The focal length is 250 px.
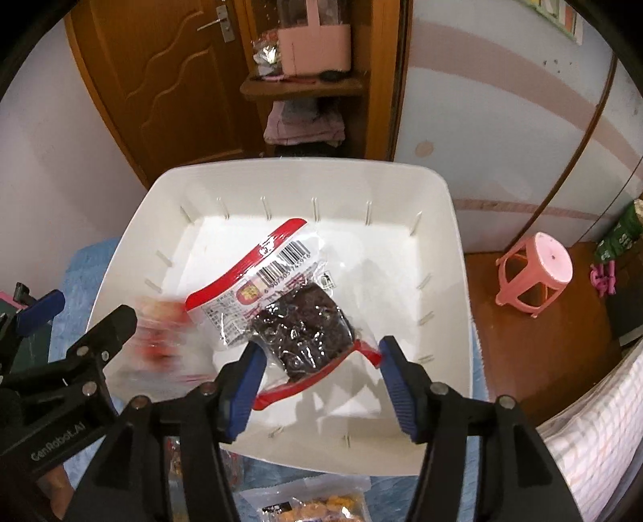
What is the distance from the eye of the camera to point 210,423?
0.060m

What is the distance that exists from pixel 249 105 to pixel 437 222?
110.8cm

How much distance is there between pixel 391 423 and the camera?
183mm

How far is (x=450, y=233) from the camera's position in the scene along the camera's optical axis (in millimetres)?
174

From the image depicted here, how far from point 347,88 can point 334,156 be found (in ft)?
1.169

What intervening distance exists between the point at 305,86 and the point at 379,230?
0.435 m

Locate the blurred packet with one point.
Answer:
(161, 337)

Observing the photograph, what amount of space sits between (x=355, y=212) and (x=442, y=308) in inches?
5.61

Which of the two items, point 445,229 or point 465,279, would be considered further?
point 445,229

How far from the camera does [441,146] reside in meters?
0.516

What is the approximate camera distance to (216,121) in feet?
3.099

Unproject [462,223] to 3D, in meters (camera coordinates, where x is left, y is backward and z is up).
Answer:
(-0.535, -0.811, 0.203)

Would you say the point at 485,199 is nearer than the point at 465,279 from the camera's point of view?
No

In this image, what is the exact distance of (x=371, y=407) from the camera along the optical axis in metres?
0.192

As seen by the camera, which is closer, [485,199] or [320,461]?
[320,461]

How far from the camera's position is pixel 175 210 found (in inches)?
10.47

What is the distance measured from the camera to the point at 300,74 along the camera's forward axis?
46.1 centimetres

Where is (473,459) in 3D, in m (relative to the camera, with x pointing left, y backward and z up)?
(-0.146, -0.153, -0.176)

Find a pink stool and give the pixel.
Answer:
[535,273]

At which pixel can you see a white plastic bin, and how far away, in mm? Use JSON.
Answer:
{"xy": [306, 177], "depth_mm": 232}
